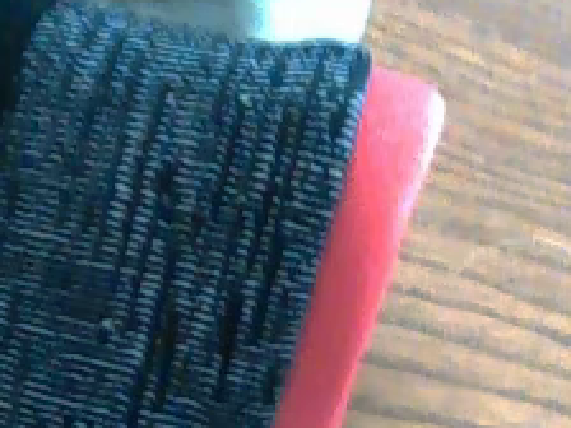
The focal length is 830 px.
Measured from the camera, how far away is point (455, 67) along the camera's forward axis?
0.238 metres

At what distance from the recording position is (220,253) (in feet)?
0.337

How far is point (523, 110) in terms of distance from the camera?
25.1cm

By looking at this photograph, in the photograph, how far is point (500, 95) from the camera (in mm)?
246

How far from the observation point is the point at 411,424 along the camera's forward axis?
0.768ft

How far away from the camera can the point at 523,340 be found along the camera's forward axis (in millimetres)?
254

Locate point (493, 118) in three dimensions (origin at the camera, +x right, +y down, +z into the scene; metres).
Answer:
(0.055, -0.026, 0.245)

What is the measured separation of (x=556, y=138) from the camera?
0.845 feet

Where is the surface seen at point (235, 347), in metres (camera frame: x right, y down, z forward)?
(-0.006, 0.017, 0.102)

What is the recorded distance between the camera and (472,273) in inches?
9.57

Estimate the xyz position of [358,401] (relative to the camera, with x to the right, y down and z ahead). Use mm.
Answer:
(18, 50, 224)

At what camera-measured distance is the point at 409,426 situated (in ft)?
0.766
